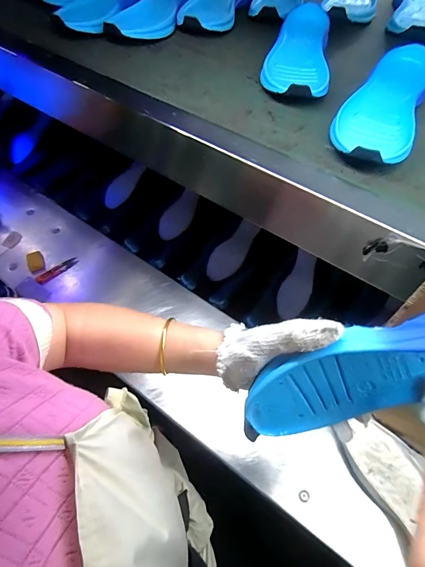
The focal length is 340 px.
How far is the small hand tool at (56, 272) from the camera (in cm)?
82.8
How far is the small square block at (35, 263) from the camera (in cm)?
84.0
